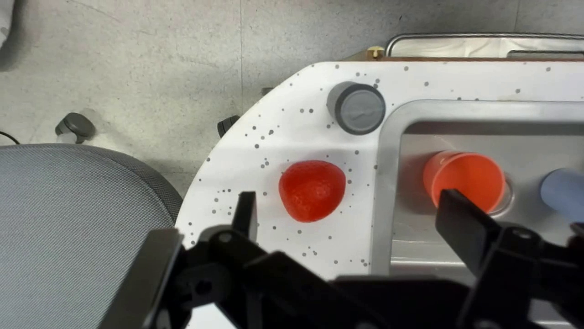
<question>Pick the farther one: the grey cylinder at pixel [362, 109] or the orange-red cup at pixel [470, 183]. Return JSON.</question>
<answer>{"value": "orange-red cup"}</answer>
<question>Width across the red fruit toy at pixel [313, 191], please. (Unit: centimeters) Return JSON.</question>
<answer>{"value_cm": 4.4}</answer>
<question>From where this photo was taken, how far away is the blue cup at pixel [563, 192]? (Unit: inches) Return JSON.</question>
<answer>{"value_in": 11.3}</answer>
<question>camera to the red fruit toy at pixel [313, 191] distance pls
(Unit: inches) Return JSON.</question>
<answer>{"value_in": 8.3}</answer>
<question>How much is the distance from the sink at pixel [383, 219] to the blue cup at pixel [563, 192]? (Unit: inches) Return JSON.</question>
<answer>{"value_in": 6.8}</answer>
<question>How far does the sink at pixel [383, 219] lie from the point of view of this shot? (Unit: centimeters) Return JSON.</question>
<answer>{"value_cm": 24.5}</answer>
